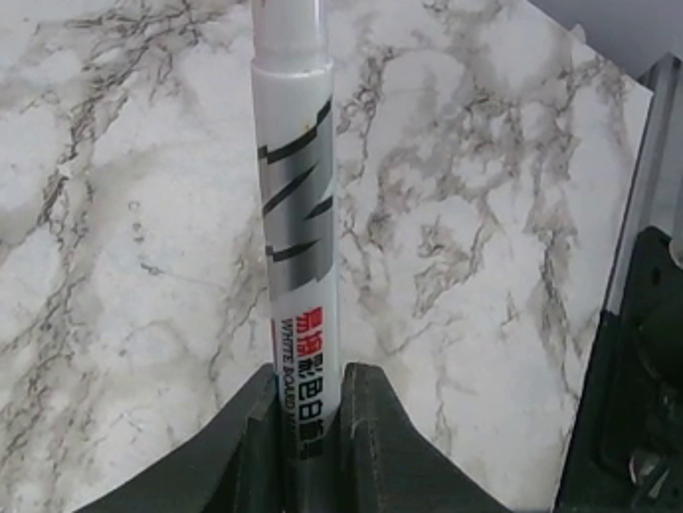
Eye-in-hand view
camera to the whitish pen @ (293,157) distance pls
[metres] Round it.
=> 0.09
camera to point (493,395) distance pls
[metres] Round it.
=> 0.43
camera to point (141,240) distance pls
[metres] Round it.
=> 0.39
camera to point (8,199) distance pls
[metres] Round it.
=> 0.37
